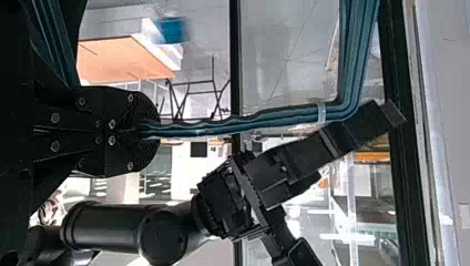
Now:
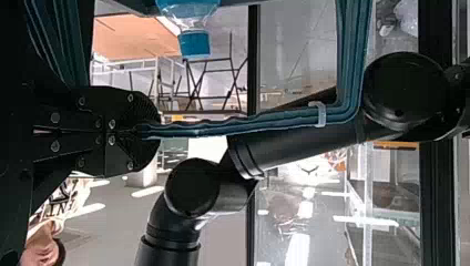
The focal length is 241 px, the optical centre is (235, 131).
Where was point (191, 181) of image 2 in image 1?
moved
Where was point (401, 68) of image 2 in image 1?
moved
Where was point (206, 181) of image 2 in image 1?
moved
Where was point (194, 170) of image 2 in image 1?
moved
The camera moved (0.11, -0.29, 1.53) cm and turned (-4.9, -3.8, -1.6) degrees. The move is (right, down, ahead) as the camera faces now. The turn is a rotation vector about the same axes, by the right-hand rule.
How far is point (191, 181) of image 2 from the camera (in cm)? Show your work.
In image 1: it moved, so can't triangulate
Estimated depth: about 28.7 cm
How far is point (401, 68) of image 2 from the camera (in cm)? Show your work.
In image 1: it moved, so can't triangulate
Estimated depth: about 22.2 cm
